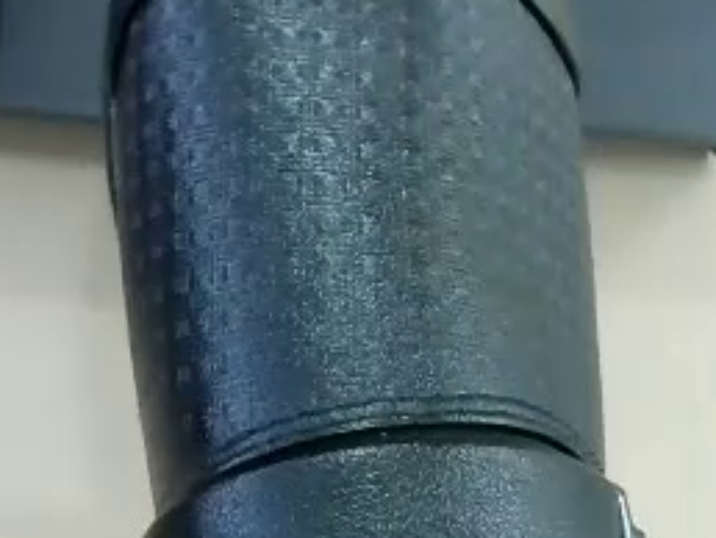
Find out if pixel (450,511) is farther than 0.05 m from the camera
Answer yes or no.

Yes

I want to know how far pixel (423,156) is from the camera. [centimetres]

12.5 cm

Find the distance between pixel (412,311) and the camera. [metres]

0.116 m

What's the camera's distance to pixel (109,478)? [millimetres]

418 mm

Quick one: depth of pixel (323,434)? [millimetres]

110 mm

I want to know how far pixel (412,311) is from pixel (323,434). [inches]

0.7 in

